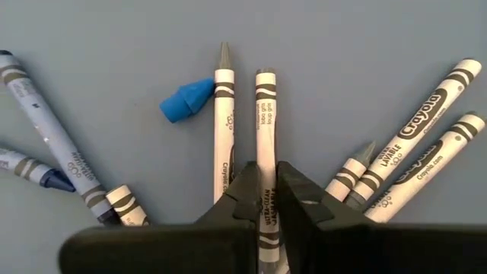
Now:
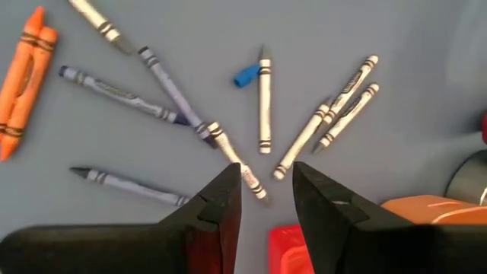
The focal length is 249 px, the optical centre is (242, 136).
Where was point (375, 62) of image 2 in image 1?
[474, 72]
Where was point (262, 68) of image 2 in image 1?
[217, 85]
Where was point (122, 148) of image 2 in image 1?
out of view
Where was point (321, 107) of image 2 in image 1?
[348, 165]
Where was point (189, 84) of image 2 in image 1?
[83, 116]
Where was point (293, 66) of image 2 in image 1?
[287, 83]
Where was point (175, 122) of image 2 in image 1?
[42, 183]
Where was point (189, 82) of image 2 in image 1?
[83, 112]
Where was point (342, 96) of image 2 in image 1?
[400, 143]
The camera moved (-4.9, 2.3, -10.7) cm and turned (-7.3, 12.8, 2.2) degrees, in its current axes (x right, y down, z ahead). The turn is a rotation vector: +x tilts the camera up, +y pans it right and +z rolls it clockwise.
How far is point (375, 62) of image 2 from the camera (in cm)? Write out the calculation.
In image 1: (474, 72)
Lens distortion: small
With the camera's turn undone = (474, 72) rotated by (7.3, -12.8, -2.2) degrees = (391, 43)
Shift in y = 43 - 62 = -19 px
Pixels from centre = 43 - 136 = -93 px
Depth = (focal length * move down - pixels from centre * move ahead) / shift = (249 * 2.3 - (-93) * (-10.7)) / (-19) = (572.7 - 995.1) / (-19) = -422.4 / (-19) = 22.2 cm
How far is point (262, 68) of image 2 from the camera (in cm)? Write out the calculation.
In image 1: (217, 85)
Lens distortion: small
With the camera's turn undone = (217, 85) rotated by (7.3, -12.8, -2.2) degrees = (154, 49)
Shift in x = 154 - 262 = -108 px
Pixels from centre = 154 - 242 = -88 px
Depth = (focal length * move right - pixels from centre * move ahead) / shift = (249 * (-4.9) - (-88) * (-10.7)) / (-108) = (-1220.1 - 941.6) / (-108) = -2161.7 / (-108) = 20.0 cm
